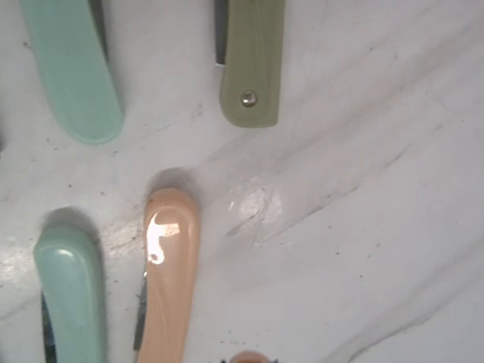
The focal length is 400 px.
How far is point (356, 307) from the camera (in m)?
0.204
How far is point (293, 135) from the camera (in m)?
0.160
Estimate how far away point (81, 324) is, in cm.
16.6
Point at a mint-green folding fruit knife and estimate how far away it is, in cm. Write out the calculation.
Pixel: (69, 266)
Endpoints: (42, 326), (105, 319)
Size in the image = √((105 - 42)² + (326 - 319)²) = 63 px
True size ≈ 2.6 cm
Depth = focal length × true size / size in the image = 400 × 2.6 / 63 = 16.5 cm
